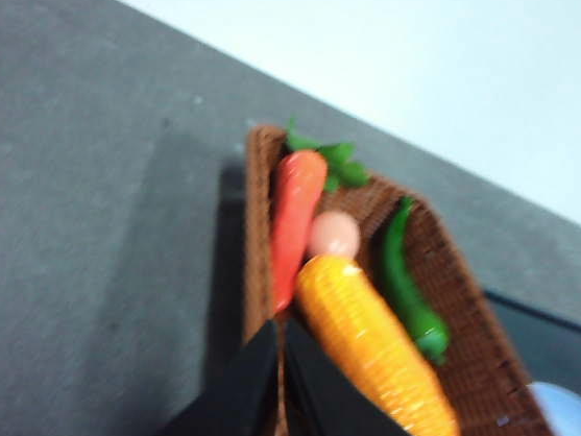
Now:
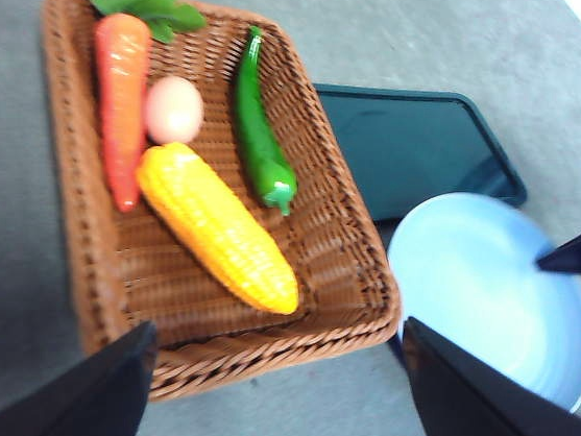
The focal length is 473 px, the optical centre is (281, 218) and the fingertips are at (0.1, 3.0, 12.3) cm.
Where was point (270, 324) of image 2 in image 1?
out of view
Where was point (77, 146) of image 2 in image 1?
[264, 227]
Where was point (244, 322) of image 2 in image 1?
out of view
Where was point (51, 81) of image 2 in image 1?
[249, 177]
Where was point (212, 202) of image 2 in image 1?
[374, 316]
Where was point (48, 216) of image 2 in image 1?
[201, 298]
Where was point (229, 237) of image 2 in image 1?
[390, 356]
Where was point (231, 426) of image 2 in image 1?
out of view
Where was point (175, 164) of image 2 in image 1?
[342, 271]
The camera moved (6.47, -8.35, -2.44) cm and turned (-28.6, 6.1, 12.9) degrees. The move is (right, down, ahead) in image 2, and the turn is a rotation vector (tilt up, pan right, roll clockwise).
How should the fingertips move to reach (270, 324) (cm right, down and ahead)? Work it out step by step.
Match in image 1: out of view, so can't triangulate
Depth ~ 32.6 cm
Right of the camera = (x - centre x) * depth / focal length = (270 - 281) * 32.6 / 473 = -0.8 cm
Down from the camera = (y - centre y) * depth / focal length = (324 - 218) * 32.6 / 473 = 7.3 cm
Offset = (right, down, depth) - fingertips = (-0.8, 7.3, 32.6) - (0.1, 3.0, 12.3) = (-0.9, 4.3, 20.3) cm
Would closing now pinch that exact spot? no
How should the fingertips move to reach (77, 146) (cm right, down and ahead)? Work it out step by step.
Match in image 1: (264, 227)
Lens distortion: small
Without the rotation = (264, 227) rotated by (28.6, -6.1, -12.9) degrees = (181, -17)
Shift in y = -17 - 146 = -163 px
Pixels from centre = -17 - 218 = -235 px
Depth = (focal length * move down - pixels from centre * move ahead) / shift = (473 * (-8.35) - (-235) * (-2.44)) / (-163) = (-3949.55 - 573.4) / (-163) = -4522.95 / (-163) = 27.7 cm
Right of the camera = (x - centre x) * depth / focal length = (77 - 281) * 27.7 / 473 = -11.9 cm
Down from the camera = (y - centre y) * depth / focal length = (146 - 218) * 27.7 / 473 = -4.2 cm
Offset = (right, down, depth) - fingertips = (-11.9, -4.2, 27.7) - (0.1, 3.0, 12.3) = (-12.0, -7.2, 15.4) cm
Would closing now pinch that exact spot? no
